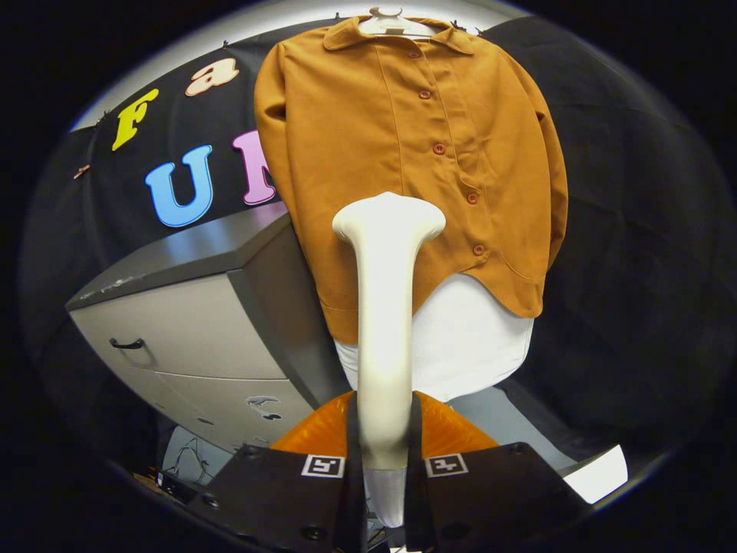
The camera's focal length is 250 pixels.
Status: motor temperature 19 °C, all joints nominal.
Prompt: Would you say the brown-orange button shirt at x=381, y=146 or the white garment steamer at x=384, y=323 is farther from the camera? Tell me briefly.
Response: The brown-orange button shirt lies farther out.

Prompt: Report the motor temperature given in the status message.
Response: 19 °C

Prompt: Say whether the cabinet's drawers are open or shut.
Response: Shut

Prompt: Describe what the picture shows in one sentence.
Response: A gripper holds a cream-coloured handheld tool in front of a brown-orange button shirt hanging against a black backdrop, with a cabinet and colourful letters to the left.

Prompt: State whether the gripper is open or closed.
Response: Closed around an object

